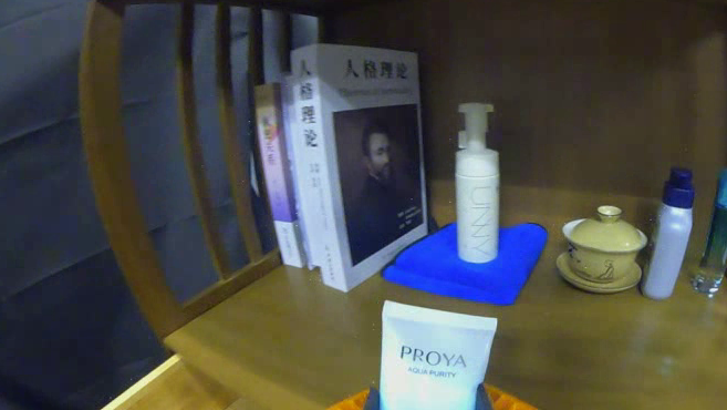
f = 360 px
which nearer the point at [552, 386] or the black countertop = Not in this picture.
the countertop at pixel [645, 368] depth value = 16.9 cm.
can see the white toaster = No.
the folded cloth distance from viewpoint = 31.6 cm.
